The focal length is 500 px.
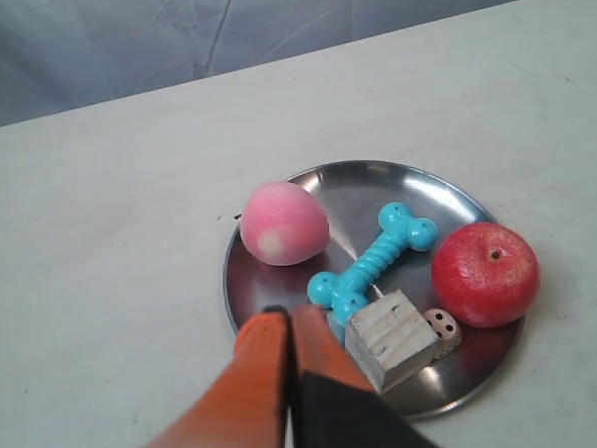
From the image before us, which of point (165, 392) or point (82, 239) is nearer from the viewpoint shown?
point (165, 392)

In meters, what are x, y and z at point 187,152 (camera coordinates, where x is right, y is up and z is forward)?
(-0.127, 0.082, 0.564)

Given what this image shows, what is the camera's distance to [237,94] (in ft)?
2.051

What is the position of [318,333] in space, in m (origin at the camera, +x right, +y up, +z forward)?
(0.004, -0.022, 0.102)

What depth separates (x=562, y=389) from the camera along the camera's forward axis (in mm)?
393

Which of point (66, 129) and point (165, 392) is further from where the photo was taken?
point (66, 129)

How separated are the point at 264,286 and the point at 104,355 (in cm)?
14.5

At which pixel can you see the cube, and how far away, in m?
[392,339], 0.369 m

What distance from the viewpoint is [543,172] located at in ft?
1.740

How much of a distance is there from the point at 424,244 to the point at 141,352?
0.264 meters

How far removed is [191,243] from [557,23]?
0.591m

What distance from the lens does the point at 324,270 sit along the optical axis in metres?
0.460

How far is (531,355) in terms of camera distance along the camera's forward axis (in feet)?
1.344

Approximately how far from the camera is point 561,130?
56.8 centimetres

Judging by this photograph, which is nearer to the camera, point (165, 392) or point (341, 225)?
point (165, 392)

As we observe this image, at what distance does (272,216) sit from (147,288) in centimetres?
14.0

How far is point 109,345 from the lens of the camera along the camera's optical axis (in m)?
0.424

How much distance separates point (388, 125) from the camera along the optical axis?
1.909 feet
